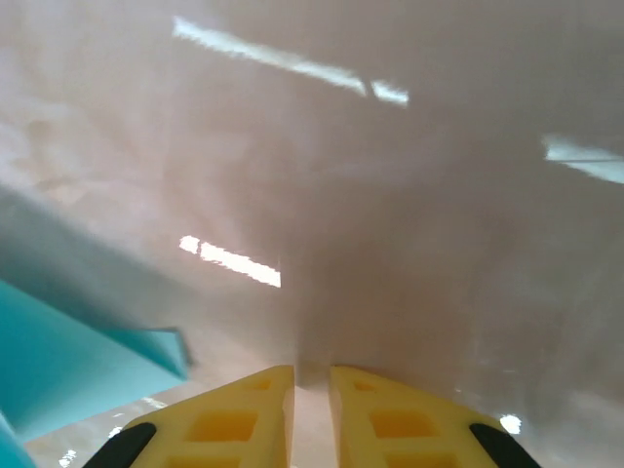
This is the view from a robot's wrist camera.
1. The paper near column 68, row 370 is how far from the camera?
11.5 cm
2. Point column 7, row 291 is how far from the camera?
11.1 cm
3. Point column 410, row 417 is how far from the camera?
7.0 cm
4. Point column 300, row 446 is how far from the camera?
10.3 cm
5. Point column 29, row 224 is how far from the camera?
9.9 cm
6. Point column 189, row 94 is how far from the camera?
7.0 cm
